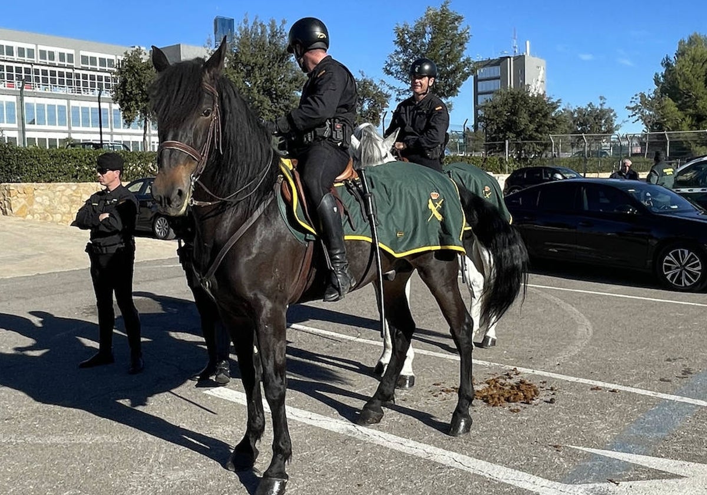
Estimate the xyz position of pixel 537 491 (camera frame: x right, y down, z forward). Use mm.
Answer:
(1051, 1390, 3785)

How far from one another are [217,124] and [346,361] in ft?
11.6

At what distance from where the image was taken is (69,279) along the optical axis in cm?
1177

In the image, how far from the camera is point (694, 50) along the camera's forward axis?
180 ft

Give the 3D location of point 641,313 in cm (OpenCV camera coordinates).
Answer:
(368, 85, 846)

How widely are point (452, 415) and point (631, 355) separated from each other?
258 cm

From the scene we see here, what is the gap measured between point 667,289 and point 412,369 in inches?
234

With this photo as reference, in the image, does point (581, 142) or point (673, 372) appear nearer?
point (673, 372)

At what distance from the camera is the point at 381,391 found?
16.8ft

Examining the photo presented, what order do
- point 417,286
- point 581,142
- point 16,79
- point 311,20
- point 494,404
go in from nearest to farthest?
point 311,20
point 494,404
point 417,286
point 581,142
point 16,79

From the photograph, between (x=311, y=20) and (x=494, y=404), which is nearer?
(x=311, y=20)

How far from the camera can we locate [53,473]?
409 cm

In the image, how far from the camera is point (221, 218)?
153 inches

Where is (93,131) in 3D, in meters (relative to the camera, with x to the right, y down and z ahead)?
(-26.88, -12.05, 68.69)

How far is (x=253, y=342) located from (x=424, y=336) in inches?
142

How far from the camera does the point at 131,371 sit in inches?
242

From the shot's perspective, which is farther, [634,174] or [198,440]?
[634,174]

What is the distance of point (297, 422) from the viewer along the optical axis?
4.95 meters

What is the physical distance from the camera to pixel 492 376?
6.04 metres

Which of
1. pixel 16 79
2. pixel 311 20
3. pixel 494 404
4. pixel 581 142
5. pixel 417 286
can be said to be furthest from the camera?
pixel 16 79

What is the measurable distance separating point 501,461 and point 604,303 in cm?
555

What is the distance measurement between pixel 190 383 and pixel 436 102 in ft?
11.5

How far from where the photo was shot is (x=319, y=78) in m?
4.23
